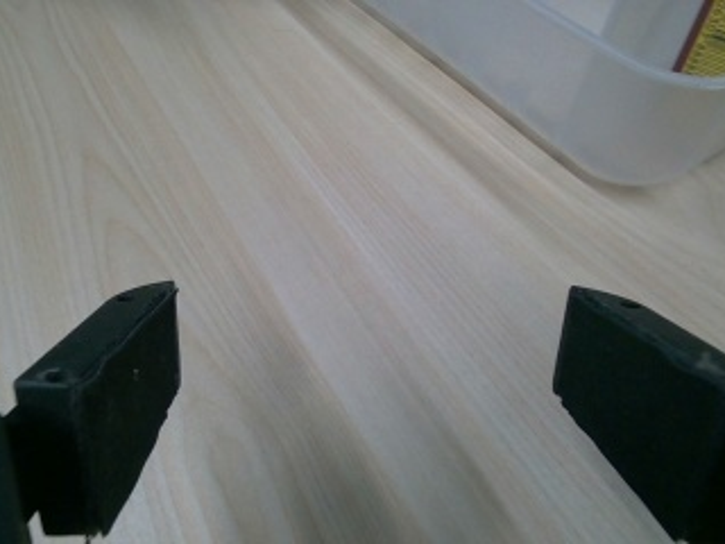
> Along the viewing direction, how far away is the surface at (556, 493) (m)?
0.127
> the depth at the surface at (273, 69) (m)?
0.224
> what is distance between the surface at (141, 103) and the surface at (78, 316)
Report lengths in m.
0.109
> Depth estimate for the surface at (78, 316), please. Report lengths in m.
0.156
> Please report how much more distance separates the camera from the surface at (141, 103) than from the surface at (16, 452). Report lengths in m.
0.154
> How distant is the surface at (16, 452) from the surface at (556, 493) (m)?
0.119
